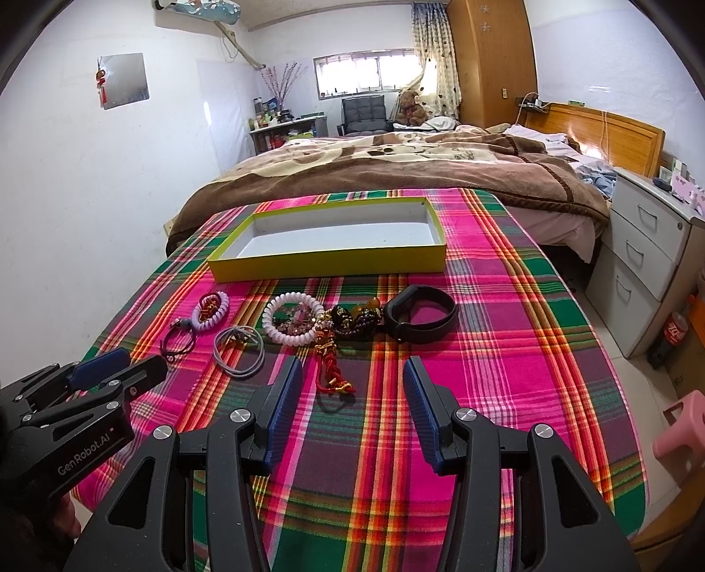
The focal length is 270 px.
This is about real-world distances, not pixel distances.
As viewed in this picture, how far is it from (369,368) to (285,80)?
10.934 feet

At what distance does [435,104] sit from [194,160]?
2.40 m

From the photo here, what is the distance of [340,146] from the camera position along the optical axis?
4.341ft

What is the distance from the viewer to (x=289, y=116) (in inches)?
93.77

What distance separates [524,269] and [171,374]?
38.8 centimetres

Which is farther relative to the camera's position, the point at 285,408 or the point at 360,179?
the point at 360,179

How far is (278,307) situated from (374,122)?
279.5cm

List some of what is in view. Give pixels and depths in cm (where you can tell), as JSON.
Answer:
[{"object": "red tassel charm", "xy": [333, 373], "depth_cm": 19.1}, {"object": "black band", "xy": [421, 312]}, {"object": "pale pink coil bracelet", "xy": [291, 325]}, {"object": "pink stool", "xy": [680, 423]}, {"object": "empty yellow box", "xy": [329, 264], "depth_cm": 28.6}]

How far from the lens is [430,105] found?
2272 millimetres

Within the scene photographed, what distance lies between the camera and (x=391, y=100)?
2.31 meters

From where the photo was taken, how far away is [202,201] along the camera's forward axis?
0.87 meters

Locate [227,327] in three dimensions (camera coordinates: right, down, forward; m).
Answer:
(-0.125, 0.033, 0.256)

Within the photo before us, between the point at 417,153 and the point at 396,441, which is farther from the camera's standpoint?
the point at 417,153

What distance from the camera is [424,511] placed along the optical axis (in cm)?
11.0

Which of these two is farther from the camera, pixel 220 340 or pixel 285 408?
pixel 220 340

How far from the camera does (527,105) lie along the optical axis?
4.509 ft

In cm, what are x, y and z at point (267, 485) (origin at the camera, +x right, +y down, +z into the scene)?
(-5.0, 11.7, 13.0)

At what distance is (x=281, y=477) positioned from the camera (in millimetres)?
136
